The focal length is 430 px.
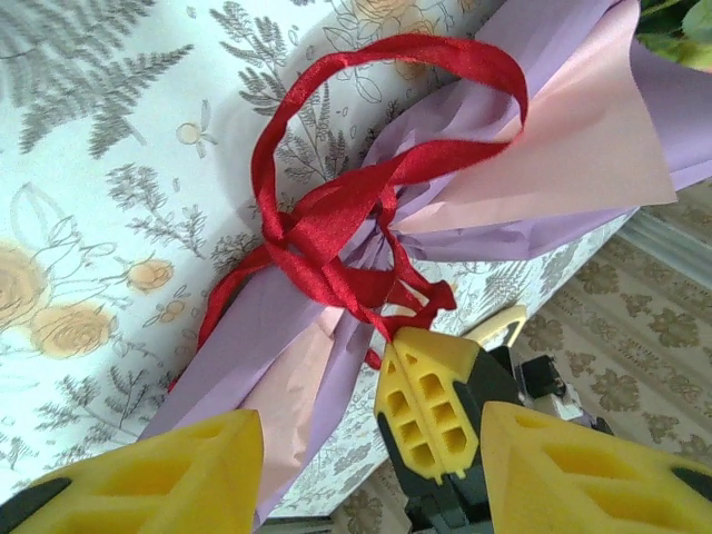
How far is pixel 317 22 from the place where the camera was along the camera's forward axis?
0.550 feet

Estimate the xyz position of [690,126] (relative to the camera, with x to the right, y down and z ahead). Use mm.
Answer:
(150, -64, 195)

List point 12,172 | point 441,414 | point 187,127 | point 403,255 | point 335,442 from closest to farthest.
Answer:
point 12,172 → point 187,127 → point 441,414 → point 403,255 → point 335,442

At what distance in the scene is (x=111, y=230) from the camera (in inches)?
6.52

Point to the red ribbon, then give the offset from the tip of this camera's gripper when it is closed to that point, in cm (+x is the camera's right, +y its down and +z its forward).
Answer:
(334, 217), offset (-1.1, -5.3, 6.8)

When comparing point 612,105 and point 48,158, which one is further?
point 612,105

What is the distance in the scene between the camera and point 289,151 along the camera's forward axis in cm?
19.7

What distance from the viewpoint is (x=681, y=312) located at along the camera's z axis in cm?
69.5

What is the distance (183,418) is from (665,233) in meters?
0.809

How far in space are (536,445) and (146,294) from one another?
176mm

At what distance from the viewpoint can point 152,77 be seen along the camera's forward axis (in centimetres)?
14.3

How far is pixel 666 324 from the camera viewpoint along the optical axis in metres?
0.692

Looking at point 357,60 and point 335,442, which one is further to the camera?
point 335,442

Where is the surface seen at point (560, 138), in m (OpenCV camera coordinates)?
(0.092, -0.060, 0.198)

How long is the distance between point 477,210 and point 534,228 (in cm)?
6.2

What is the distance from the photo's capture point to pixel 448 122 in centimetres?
18.2

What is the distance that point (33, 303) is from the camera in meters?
0.163
